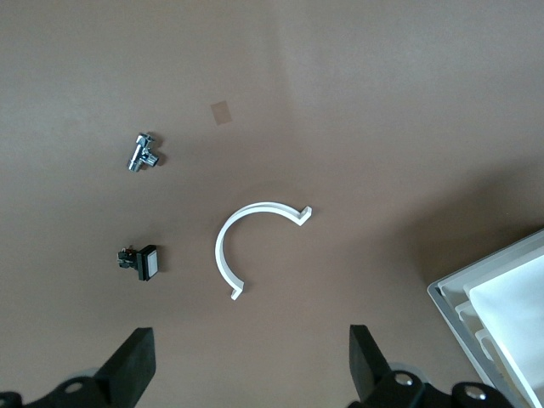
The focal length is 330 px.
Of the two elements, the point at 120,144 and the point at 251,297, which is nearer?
the point at 120,144

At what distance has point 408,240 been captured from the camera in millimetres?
517

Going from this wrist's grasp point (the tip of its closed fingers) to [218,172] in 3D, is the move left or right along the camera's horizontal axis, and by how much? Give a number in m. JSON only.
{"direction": "left", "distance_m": 0.073}

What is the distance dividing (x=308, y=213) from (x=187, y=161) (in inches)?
7.77

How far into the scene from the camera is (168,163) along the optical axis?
0.493 metres

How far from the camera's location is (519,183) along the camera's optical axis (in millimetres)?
480

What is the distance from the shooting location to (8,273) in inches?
22.28

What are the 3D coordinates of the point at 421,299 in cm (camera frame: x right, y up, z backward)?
(24.6, -15.4, -55.0)

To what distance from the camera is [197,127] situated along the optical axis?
47.5 cm

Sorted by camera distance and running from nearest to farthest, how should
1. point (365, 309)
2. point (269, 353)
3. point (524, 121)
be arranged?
point (524, 121) → point (365, 309) → point (269, 353)

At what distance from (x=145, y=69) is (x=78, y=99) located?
0.111m

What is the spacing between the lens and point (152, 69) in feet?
1.480

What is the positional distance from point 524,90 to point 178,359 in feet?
2.298

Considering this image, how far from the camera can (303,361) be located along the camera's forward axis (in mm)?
601

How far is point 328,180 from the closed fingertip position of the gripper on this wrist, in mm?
355

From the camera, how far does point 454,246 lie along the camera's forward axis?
517 millimetres

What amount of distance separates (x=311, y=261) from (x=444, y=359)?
0.311 metres

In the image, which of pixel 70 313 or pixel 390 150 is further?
pixel 70 313

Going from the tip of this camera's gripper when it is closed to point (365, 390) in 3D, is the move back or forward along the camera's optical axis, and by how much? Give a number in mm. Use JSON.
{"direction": "back", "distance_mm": 43}

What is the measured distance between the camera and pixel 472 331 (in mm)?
424

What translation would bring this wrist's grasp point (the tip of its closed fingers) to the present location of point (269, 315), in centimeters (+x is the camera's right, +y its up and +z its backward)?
(0.2, -12.6, -40.8)

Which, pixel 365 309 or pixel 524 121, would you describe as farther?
pixel 365 309

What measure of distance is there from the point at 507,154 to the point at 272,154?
33.7cm

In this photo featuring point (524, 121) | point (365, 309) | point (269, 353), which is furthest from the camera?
point (269, 353)

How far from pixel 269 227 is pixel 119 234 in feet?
0.802

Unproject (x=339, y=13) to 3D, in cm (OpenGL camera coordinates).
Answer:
(8.4, 25.1, -42.1)

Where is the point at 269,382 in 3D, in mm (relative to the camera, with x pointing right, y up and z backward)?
(-9, -332, -620)
